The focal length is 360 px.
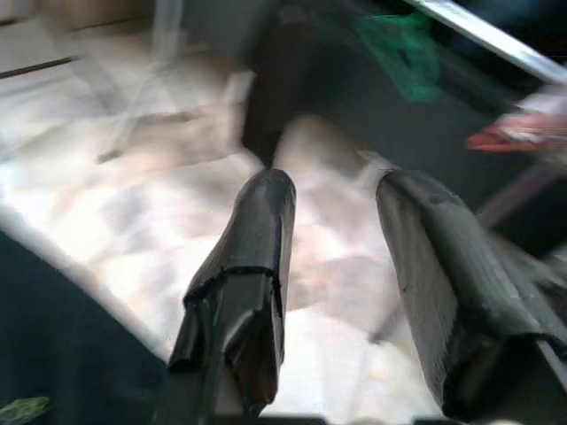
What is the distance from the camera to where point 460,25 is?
2.932ft

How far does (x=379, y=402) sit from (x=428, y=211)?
1108 mm

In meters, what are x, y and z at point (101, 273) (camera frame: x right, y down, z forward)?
(-0.489, 0.179, 0.960)

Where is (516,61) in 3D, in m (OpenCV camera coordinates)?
(0.594, -0.368, 0.901)

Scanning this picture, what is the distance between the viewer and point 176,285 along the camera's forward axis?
3.328 ft

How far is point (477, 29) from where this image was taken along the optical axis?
35.08 inches

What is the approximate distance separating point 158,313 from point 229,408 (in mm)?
953

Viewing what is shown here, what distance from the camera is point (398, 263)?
0.278 ft

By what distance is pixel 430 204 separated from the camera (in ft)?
0.235

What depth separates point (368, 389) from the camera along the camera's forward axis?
3.329ft

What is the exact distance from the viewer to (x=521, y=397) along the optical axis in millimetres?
61

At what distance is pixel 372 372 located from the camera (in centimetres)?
105.3

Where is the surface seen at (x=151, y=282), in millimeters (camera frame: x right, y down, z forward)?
(-365, 210, 996)

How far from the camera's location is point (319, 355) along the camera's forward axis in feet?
3.376
